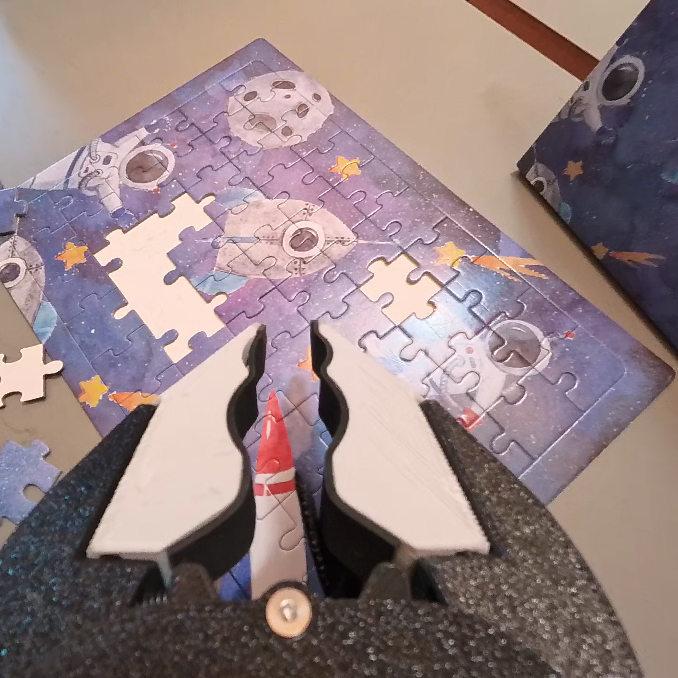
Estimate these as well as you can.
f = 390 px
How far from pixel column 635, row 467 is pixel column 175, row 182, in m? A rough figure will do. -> 0.26m
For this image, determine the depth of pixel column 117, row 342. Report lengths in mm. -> 179mm
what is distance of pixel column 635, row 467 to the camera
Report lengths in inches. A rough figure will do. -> 7in
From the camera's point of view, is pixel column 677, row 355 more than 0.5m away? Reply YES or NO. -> NO
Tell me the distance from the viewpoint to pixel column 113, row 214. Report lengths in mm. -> 207mm
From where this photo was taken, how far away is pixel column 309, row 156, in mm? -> 228mm
